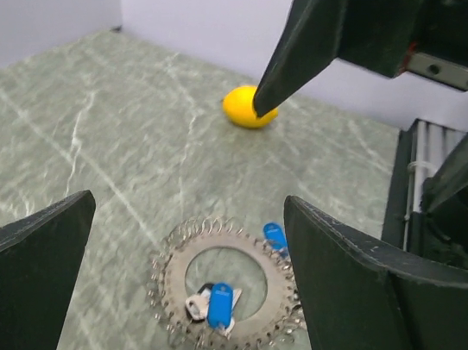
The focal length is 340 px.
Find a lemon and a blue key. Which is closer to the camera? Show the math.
Lemon: pixel (239, 111), depth ≈ 54.3 cm
Blue key: pixel (220, 310), depth ≈ 31.8 cm
Comparison: 31.8 < 54.3
Closer to the camera: blue key
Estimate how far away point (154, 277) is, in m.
0.352
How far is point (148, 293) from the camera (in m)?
0.337
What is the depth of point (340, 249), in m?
0.089
